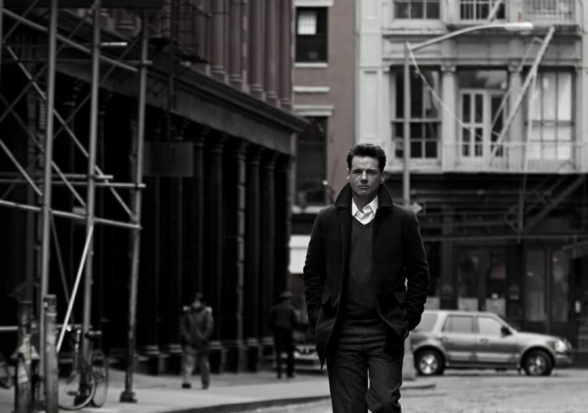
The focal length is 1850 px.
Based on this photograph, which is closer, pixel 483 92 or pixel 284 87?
pixel 284 87

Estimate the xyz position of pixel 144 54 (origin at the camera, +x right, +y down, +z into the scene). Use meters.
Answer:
(-2.03, -2.07, 25.23)

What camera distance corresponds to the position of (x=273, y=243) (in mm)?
45441

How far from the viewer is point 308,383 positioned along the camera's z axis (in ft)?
118

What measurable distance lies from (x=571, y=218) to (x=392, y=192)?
5762 mm

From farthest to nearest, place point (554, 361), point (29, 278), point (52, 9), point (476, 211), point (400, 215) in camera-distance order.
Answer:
point (476, 211)
point (554, 361)
point (29, 278)
point (52, 9)
point (400, 215)

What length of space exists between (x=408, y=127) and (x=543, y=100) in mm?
15323

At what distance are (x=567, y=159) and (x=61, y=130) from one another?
94.9ft

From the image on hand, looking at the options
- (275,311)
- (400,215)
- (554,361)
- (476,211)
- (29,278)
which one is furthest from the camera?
(476,211)

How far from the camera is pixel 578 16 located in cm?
5390

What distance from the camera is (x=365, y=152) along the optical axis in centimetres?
1062

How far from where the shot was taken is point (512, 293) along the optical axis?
176 feet

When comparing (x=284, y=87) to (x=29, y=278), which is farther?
(x=284, y=87)

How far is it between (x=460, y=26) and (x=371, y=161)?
144 ft

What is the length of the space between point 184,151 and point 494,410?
5.87 m

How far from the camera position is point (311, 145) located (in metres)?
55.3

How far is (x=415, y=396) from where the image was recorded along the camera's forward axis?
103 ft

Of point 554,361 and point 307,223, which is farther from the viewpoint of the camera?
point 307,223

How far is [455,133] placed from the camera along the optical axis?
54133mm

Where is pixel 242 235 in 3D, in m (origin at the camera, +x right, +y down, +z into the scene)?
(-1.16, 0.65, 41.74)

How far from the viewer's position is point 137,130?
25.7 m

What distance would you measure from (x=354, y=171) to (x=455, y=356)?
34.0 m

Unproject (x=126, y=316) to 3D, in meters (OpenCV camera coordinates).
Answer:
(-3.03, 2.00, 33.60)
